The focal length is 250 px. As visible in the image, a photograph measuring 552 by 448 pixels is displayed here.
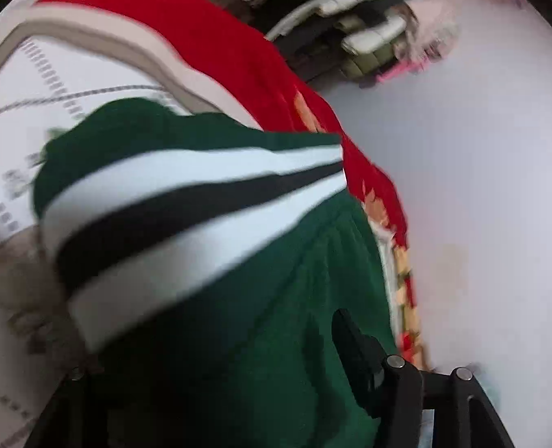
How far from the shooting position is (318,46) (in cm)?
116.5

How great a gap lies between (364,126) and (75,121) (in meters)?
1.473

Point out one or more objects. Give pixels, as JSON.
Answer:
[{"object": "garment", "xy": [267, 377]}]

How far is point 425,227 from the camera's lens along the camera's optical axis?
1.080 meters

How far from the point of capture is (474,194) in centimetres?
94.1

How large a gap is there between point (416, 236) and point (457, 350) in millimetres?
632

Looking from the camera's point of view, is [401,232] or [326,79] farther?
[326,79]

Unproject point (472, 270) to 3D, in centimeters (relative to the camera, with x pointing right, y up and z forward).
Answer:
(94.7, -19.6, 91.0)

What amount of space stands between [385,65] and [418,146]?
0.524 m

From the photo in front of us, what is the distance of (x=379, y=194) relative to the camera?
0.629 meters

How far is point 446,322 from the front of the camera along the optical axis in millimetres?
945

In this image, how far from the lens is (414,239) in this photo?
1106mm

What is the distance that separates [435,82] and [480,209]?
2.523 ft

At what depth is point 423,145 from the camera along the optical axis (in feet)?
3.654

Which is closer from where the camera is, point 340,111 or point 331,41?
point 331,41

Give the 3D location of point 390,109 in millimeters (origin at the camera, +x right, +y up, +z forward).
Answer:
(658, 673, 1227)

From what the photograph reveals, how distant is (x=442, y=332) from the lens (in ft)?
3.092
